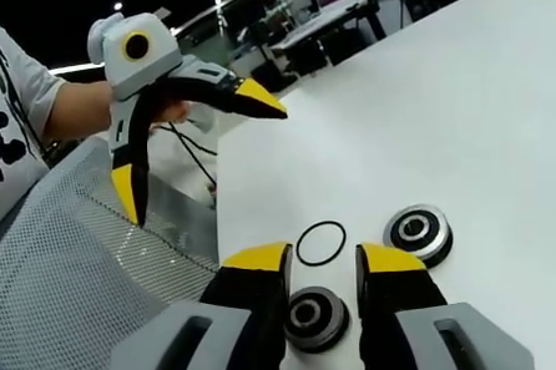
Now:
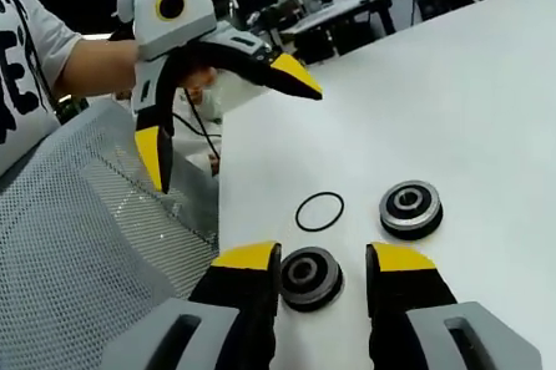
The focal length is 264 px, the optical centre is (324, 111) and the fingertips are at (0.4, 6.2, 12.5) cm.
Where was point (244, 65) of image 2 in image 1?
[212, 94]
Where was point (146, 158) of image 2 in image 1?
[123, 197]
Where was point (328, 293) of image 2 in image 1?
[334, 335]
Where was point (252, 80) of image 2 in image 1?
[221, 108]
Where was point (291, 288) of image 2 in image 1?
[295, 332]
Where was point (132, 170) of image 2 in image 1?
[121, 208]
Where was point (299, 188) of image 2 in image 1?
[299, 216]
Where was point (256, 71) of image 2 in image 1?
[223, 99]
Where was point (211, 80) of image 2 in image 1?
[184, 112]
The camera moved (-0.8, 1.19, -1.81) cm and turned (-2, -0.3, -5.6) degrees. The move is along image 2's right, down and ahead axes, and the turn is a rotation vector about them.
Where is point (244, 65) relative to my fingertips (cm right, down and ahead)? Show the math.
Same point in image 1: (212, 94)
Lens distortion: too large to triangulate
Estimated depth ≈ 21.2 cm
Right of the camera ≈ -6.7 cm
Down from the camera ≈ -3.9 cm
From the fingertips = (right, down, depth) − fingertips = (-6.7, -3.9, 21.2) − (0.4, 6.2, 12.5) = (-7.1, -10.1, 8.7) cm
Would closing now pinch that exact spot? no
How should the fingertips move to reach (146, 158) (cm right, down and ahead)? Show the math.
Same point in image 1: (123, 197)
Lens distortion: too large to triangulate
Estimated depth ≈ 14.2 cm
Right of the camera ≈ -11.6 cm
Down from the camera ≈ 3.1 cm
From the fingertips = (right, down, depth) − fingertips = (-11.6, 3.1, 14.2) − (0.4, 6.2, 12.5) = (-12.0, -3.1, 1.7) cm
Would closing now pinch that exact spot? no
